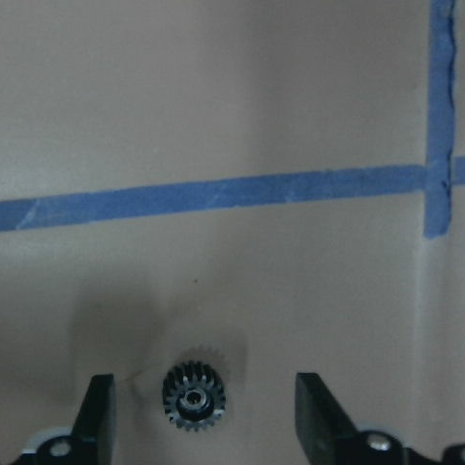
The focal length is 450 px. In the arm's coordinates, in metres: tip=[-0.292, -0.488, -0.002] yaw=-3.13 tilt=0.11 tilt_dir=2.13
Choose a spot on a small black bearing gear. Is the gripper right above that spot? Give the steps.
Small black bearing gear: pixel (196, 395)
Going straight down, the gripper lands at: (203, 391)
Offset right in the picture ≈ -0.003 m
Offset up in the picture ≈ -0.003 m
Picture right, in the arm's axes = (cos(yaw), sin(yaw)) = (cos(-3.13), sin(-3.13)) = (-1.000, -0.012)
Picture up, in the arm's axes = (-sin(yaw), cos(yaw)) = (0.012, -1.000)
Move = offset right * picture right + offset up * picture up = -0.003 * (-1.000, -0.012) + (-0.003) * (0.012, -1.000) = (0.003, 0.003) m
New position = tip + move = (-0.292, -0.488) + (0.003, 0.003) = (-0.289, -0.485) m
Length of the move = sqrt(0.003^2 + 0.003^2) = 0.004 m
Lined up (within 0.02 m)? 0.004 < 0.02, so yes
